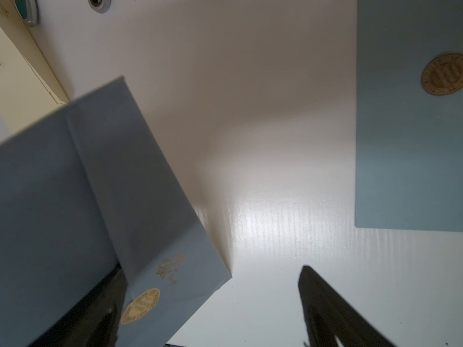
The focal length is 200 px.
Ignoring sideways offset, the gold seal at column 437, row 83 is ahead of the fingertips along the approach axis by 9.7 centimeters.
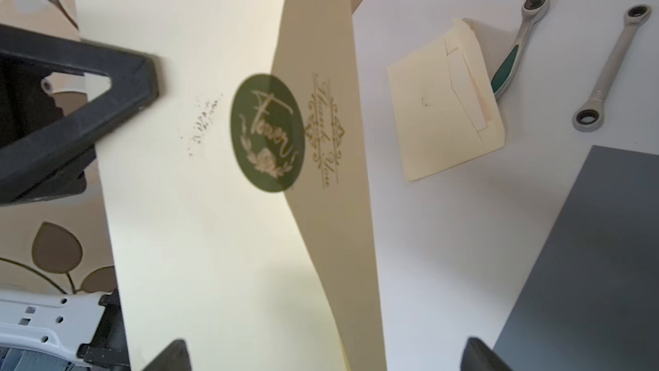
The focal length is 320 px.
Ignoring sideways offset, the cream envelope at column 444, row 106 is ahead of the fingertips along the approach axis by 33.5 centimeters.
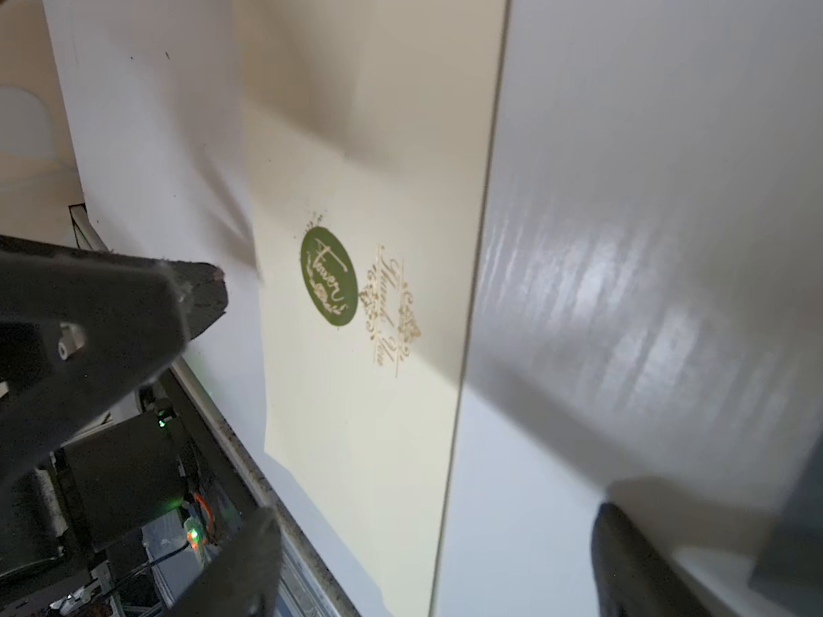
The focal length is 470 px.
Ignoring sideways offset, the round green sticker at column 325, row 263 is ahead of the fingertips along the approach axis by 7.3 centimeters.
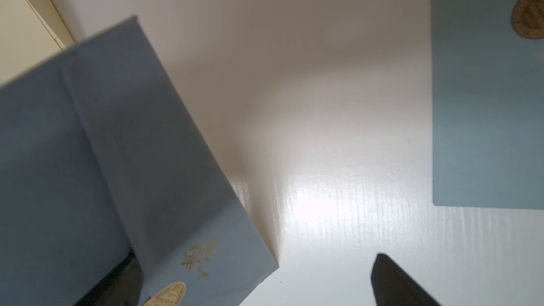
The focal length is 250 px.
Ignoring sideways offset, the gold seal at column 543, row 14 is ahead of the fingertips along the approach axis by 10.0 centimeters.
